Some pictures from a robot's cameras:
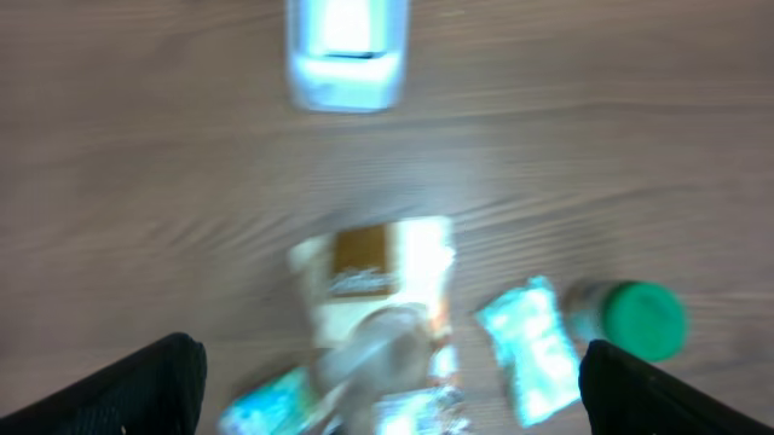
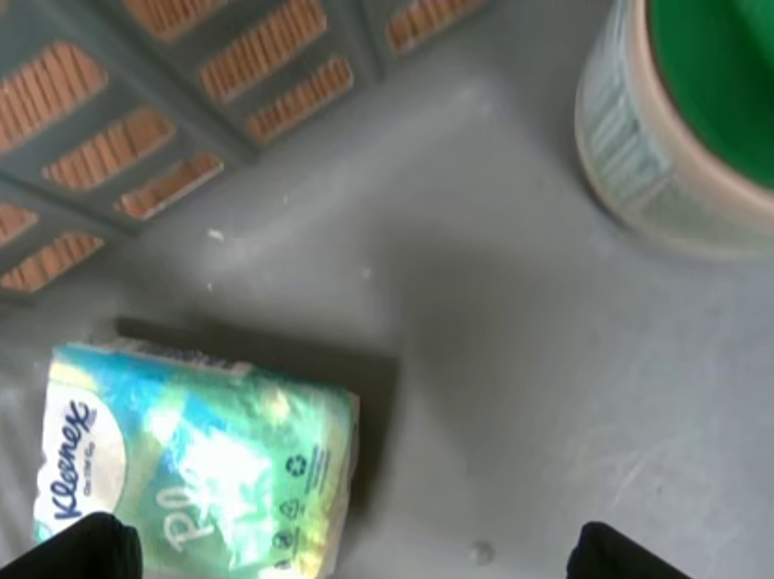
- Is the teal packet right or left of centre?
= left
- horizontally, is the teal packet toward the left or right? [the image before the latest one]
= right
